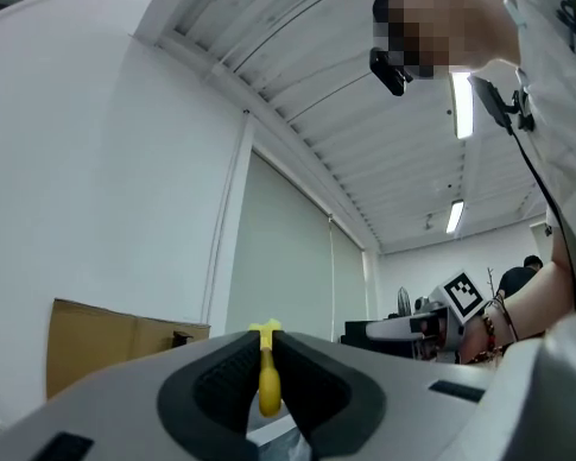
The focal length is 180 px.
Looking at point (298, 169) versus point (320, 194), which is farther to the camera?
point (320, 194)

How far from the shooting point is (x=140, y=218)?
60.6cm

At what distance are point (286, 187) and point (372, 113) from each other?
1254 mm

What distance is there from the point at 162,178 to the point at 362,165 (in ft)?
8.068

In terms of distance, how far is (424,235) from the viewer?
4.081 meters

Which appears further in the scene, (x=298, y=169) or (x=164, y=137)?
(x=298, y=169)

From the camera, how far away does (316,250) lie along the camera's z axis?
230.0cm

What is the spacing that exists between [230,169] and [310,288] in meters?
1.485

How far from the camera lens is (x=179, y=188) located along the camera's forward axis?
2.628 ft

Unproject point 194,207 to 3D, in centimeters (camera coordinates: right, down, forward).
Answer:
(-47.9, -12.6, 84.4)

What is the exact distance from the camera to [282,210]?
74.27 inches

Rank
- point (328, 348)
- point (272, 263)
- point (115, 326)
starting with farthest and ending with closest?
point (272, 263) > point (115, 326) > point (328, 348)

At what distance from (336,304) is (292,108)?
98.79 inches

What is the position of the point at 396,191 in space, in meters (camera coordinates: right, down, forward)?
(1.834, -0.665, 2.867)

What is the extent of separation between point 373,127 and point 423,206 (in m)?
2.147

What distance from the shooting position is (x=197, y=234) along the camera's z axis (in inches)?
32.26

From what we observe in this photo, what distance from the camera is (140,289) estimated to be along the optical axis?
0.531 m

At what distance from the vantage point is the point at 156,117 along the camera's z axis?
0.760 m

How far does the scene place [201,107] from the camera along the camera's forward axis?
1065 mm

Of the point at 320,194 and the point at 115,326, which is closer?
the point at 115,326

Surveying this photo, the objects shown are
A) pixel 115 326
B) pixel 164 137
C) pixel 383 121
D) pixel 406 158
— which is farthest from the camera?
pixel 406 158

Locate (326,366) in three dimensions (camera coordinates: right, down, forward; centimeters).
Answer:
(1.7, 5.5, 6.2)

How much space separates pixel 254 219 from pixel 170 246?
877mm
